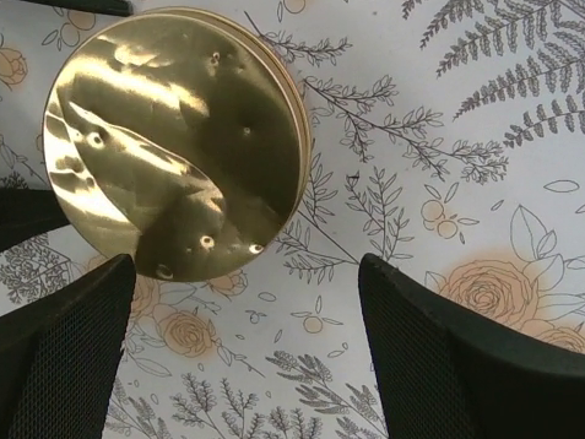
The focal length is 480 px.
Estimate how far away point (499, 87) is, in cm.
18.2
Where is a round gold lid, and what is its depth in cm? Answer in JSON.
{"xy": [177, 164], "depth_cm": 14.4}
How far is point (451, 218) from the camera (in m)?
0.202
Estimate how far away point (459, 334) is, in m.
0.084
